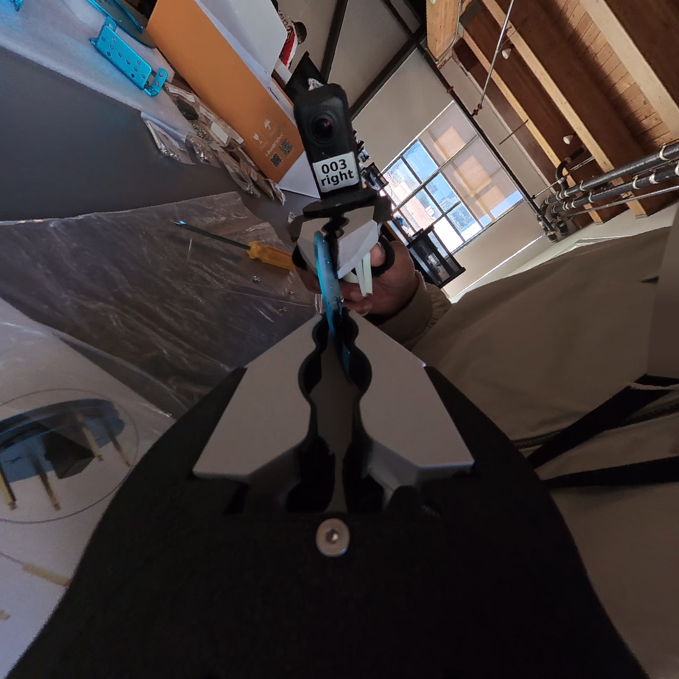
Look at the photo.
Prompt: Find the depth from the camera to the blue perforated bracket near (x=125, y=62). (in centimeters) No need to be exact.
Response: Around 28 cm.

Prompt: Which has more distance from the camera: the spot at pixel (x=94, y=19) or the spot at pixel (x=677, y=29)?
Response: The spot at pixel (x=677, y=29).

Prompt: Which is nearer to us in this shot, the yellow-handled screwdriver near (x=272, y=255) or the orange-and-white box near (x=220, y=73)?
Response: The yellow-handled screwdriver.

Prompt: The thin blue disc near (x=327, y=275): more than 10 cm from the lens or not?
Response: Yes.

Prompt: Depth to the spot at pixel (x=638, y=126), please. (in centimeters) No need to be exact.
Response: Around 318 cm.

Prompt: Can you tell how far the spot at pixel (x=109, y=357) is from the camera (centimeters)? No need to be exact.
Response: Around 13 cm.

